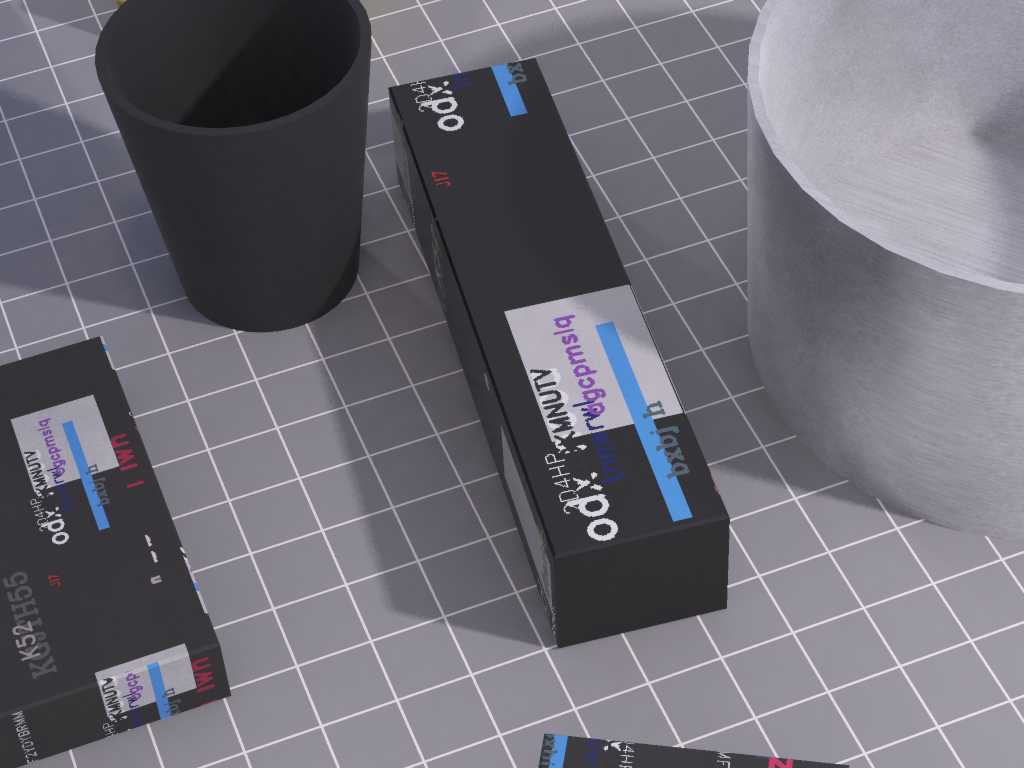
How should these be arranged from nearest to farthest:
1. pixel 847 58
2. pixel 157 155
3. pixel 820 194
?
pixel 820 194
pixel 157 155
pixel 847 58

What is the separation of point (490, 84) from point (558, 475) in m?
0.16

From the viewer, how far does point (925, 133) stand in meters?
0.75

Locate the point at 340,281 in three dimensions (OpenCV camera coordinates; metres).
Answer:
(-0.051, -0.030, 0.717)

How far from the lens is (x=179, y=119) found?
2.349 ft

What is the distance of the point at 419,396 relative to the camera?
697 mm

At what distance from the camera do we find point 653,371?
0.65 metres

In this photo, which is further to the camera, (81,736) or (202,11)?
(202,11)

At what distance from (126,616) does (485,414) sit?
0.12m

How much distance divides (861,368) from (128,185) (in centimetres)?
25.7

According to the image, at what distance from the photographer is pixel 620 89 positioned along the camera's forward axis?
2.576ft

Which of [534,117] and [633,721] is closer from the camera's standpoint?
[633,721]

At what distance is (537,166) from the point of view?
0.70 meters

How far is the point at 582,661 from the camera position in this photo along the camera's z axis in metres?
0.63

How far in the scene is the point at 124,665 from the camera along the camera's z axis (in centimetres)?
60.7

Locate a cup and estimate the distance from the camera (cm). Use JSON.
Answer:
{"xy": [256, 185], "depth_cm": 66.3}

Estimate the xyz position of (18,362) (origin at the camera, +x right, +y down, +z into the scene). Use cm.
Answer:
(-13.9, -0.6, 68.1)

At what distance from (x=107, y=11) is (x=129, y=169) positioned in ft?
0.27
